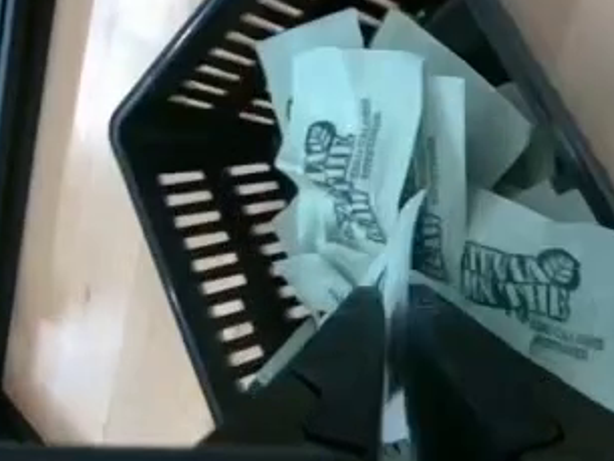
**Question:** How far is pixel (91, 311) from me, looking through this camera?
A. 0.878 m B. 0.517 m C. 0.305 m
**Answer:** C

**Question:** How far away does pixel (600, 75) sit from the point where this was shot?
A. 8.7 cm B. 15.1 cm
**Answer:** B

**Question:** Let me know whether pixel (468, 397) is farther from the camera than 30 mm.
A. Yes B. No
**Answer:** A

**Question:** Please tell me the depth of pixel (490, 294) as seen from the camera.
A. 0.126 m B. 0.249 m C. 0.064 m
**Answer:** A

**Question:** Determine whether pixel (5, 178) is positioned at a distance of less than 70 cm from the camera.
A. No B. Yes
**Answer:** B

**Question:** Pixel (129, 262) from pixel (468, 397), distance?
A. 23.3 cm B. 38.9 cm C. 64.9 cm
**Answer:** A

